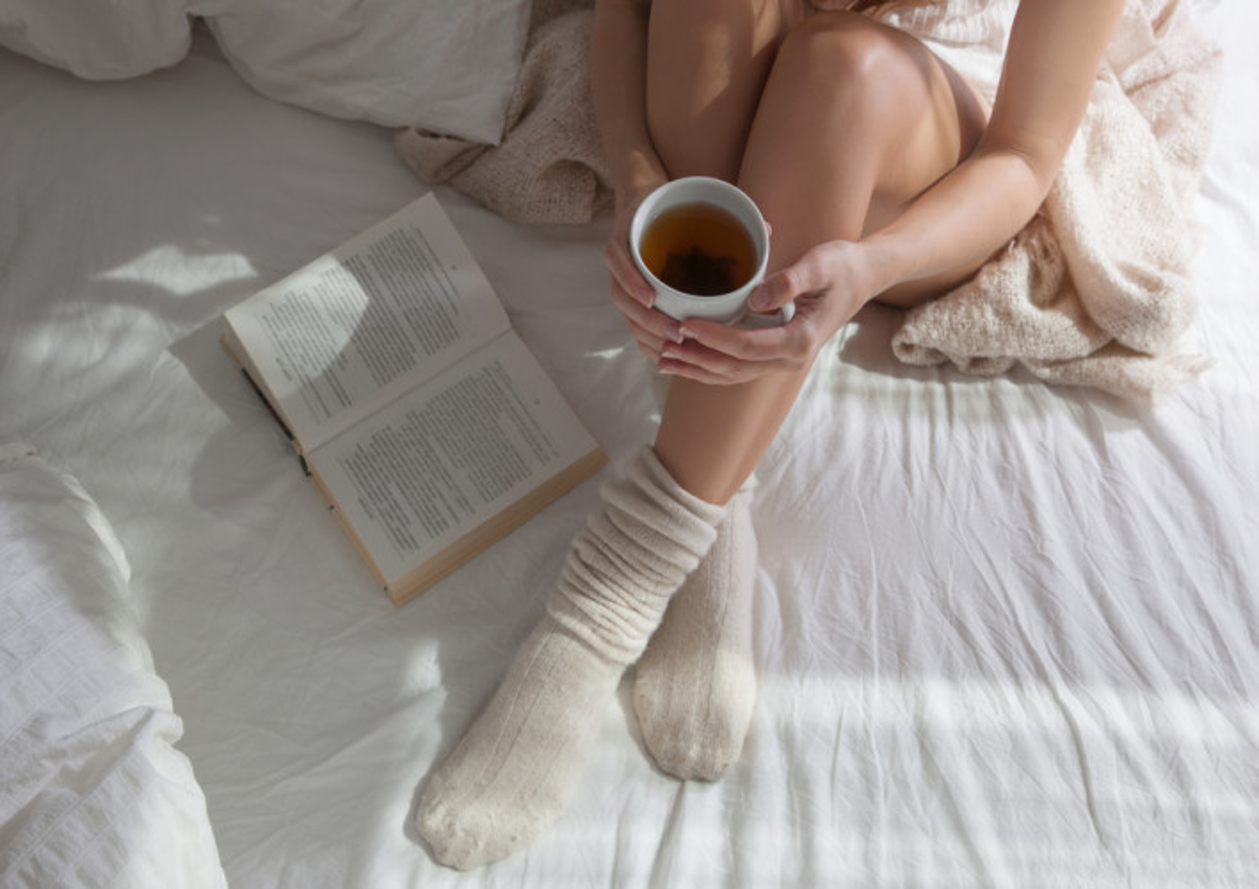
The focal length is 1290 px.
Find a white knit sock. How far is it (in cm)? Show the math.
Location: (566, 669)
Edge pixels: (449, 864), (676, 484)
Size in pixels = √((676 - 449)² + (864 - 484)²) = 443 px
Physical size ≈ 32.4 cm
Depth = focal length × physical size / size in pixels = 1290 × 32.4 / 443 = 94.3 cm
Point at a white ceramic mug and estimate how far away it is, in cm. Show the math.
Location: (749, 223)
Edge pixels: (669, 182), (747, 324)
Size in pixels = √((747 - 669)² + (324 - 182)²) = 162 px
Physical size ≈ 9.3 cm
Depth = focal length × physical size / size in pixels = 1290 × 9.3 / 162 = 74.1 cm
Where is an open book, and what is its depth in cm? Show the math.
Location: (411, 397)
Edge pixels: (319, 258), (500, 536)
Size in pixels = √((500 - 319)² + (536 - 258)²) = 332 px
Physical size ≈ 26.6 cm
Depth = focal length × physical size / size in pixels = 1290 × 26.6 / 332 = 103.4 cm
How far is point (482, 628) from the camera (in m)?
0.992
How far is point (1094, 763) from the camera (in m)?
0.923
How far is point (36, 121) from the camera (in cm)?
111.6
